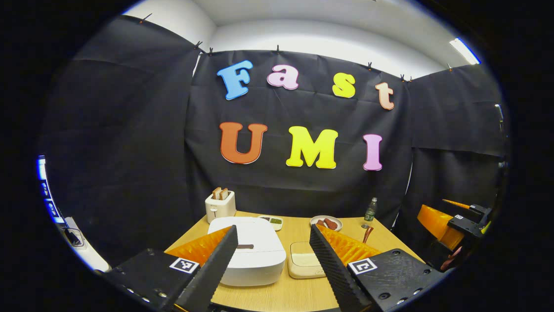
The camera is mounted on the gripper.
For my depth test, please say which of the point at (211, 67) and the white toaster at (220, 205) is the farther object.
The point at (211, 67).
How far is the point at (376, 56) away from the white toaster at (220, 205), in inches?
About 69.4in.
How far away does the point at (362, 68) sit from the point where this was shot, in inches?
About 37.1in.
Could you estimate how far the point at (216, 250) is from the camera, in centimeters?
About 8.9cm.
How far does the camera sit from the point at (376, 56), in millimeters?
About 932mm.
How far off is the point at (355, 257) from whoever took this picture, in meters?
About 0.076m.
